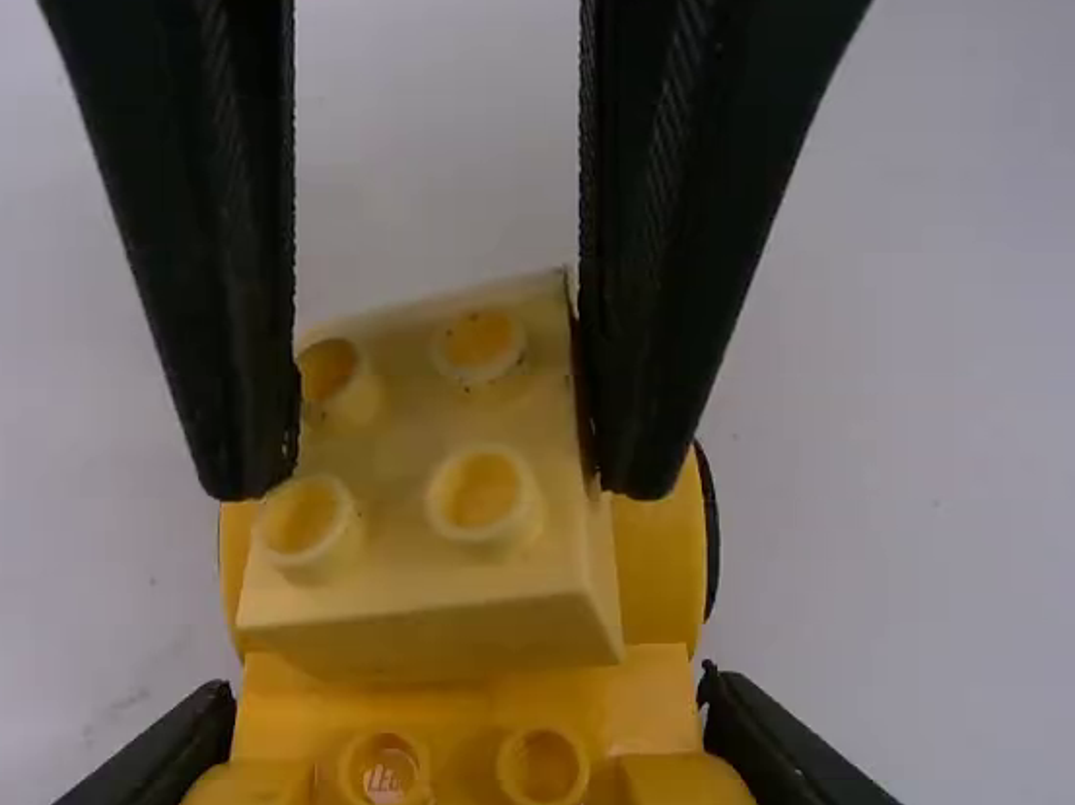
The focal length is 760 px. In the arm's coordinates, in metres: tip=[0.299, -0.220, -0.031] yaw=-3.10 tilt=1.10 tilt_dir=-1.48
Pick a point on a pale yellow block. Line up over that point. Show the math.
Pale yellow block: at (395, 594)
Going straight down, the gripper lands at: (473, 720)
Offset right in the picture ~ -0.004 m
Offset up in the picture ~ 0.001 m
Picture right, in the arm's axes = (cos(yaw), sin(yaw)) = (cos(-3.10), sin(-3.10)) = (-0.999, -0.042)
Picture up, in the arm's axes = (-sin(yaw), cos(yaw)) = (0.042, -0.999)
Move = offset right * picture right + offset up * picture up = -0.004 * (-0.999, -0.042) + 0.001 * (0.042, -0.999) = (0.004, -0.001) m
Target = tip + move = (0.299, -0.220) + (0.004, -0.001) = (0.303, -0.221) m
Length of the move = sqrt(0.004**2 + (-0.001)**2) = 0.004 m
Lined up before the move (within 0.02 m)? 0.004 < 0.02, so yes
